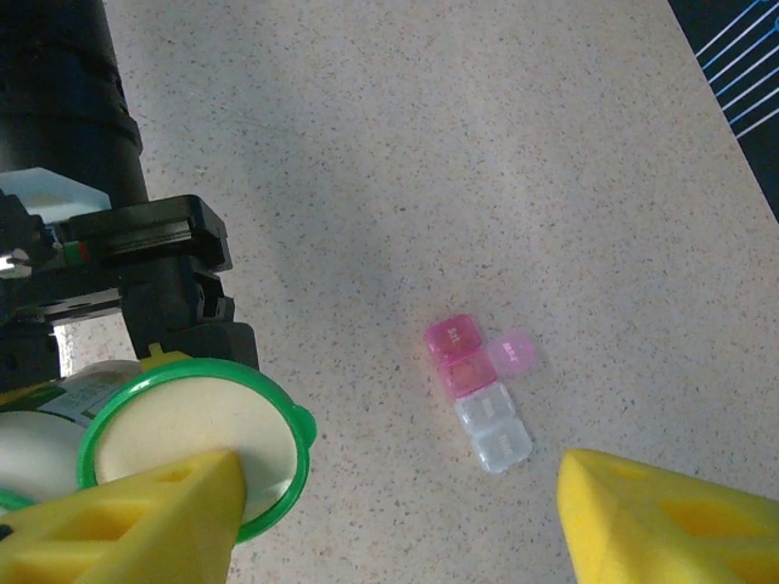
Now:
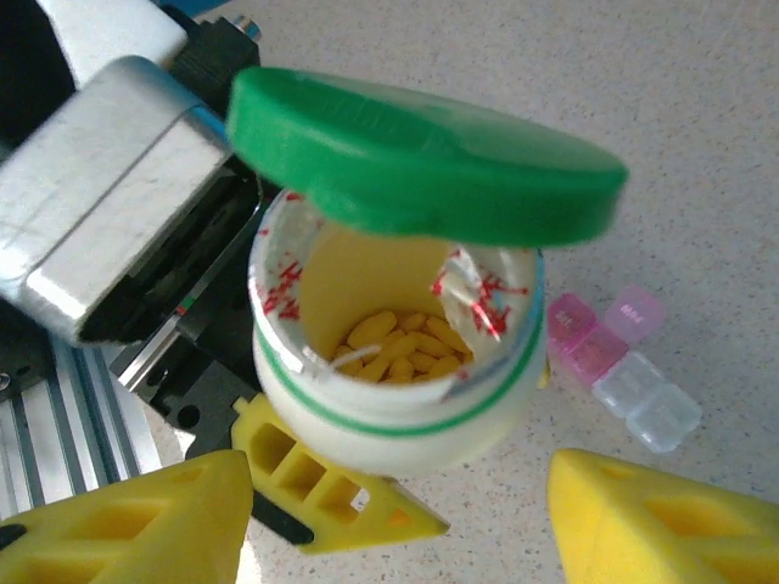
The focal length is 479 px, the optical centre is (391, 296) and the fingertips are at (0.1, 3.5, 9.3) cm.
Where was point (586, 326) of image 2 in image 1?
[469, 348]
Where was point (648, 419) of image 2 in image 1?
[489, 442]
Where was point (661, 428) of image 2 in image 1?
[496, 453]
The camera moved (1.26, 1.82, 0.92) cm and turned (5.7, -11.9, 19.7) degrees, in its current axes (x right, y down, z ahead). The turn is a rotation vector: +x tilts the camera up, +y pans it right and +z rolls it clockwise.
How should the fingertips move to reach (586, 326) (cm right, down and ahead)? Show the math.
Same point in image 1: (469, 348)
Lens distortion: small
Without the rotation = (469, 348) rotated by (-5.7, 11.9, -19.7) degrees = (599, 351)
Disparity in y = 351 - 326 = 25 px
Pixels from centre = 351 - 296 = 55 px
Depth = (focal length × move down - pixels from centre × move ahead) / disparity = (479 × 1.82 - 55 × 0.92) / 25 = (871.78 - 50.6) / 25 = 821.18 / 25 = 32.8 cm
Right of the camera = (x - centre x) × depth / focal length = (586 - 391) × 32.8 / 479 = 13.4 cm
Down from the camera = (y - centre y) × depth / focal length = (326 - 296) × 32.8 / 479 = 2.1 cm
Offset = (right, down, depth) - fingertips = (13.4, 2.1, 32.8) - (0.1, 3.5, 9.3) = (13.3, -1.4, 23.5) cm
If I closed now, would that point be between the fingertips? no
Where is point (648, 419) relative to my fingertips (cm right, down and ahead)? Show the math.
Same point in image 1: (489, 442)
Lens distortion: small
Without the rotation = (489, 442) rotated by (-5.7, 11.9, -19.7) degrees = (661, 444)
Disparity in y = 444 - 419 = 25 px
Pixels from centre = 444 - 296 = 148 px
Depth = (focal length × move down - pixels from centre × move ahead) / disparity = (479 × 1.82 - 148 × 0.92) / 25 = (871.78 - 136.16) / 25 = 735.62 / 25 = 29.4 cm
Right of the camera ≈ 16.0 cm
Down from the camera ≈ 7.6 cm
Offset = (right, down, depth) - fingertips = (16.0, 7.6, 29.4) - (0.1, 3.5, 9.3) = (15.9, 4.1, 20.1) cm
If I closed now, would that point be between the fingertips? no
